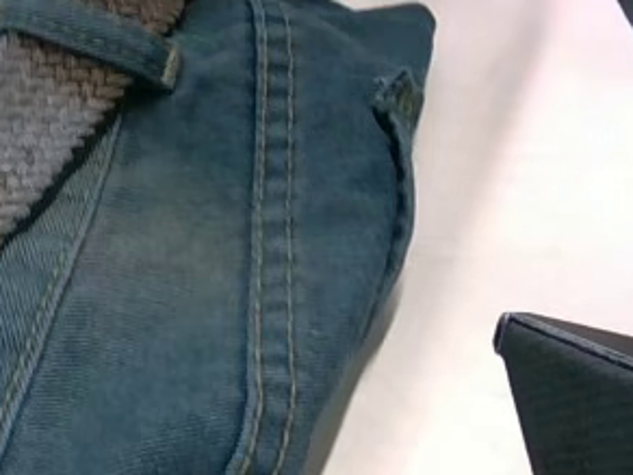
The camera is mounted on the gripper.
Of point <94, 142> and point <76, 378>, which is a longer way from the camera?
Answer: point <94, 142>
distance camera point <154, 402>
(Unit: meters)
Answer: 0.178
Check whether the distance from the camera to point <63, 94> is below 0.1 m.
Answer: No
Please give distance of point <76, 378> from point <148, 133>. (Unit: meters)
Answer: 0.083
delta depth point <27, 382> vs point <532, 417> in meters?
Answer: 0.068
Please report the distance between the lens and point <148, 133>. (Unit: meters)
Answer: 0.234
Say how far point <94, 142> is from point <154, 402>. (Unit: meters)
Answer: 0.079
